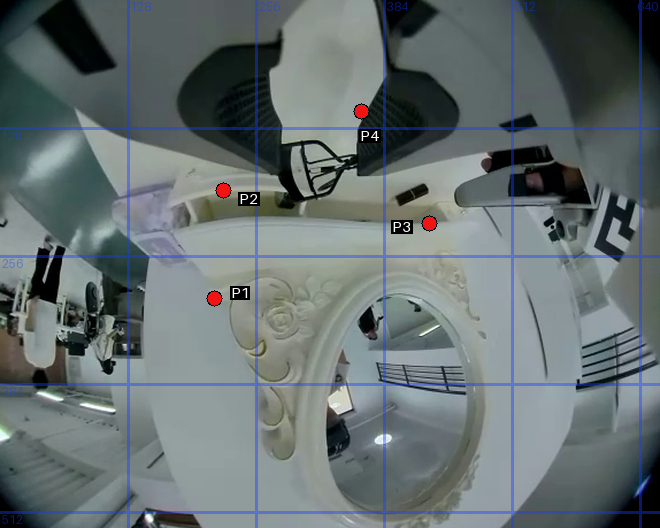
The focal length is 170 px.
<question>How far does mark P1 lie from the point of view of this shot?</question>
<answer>Looks like 270 mm.</answer>
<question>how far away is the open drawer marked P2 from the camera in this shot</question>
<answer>148 mm from the camera.</answer>
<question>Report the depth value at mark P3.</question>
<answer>About 347 mm from the camera.</answer>
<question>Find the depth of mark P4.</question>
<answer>Approximately 174 mm.</answer>
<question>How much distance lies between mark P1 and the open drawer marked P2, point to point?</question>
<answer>Somewhere around 209 mm.</answer>
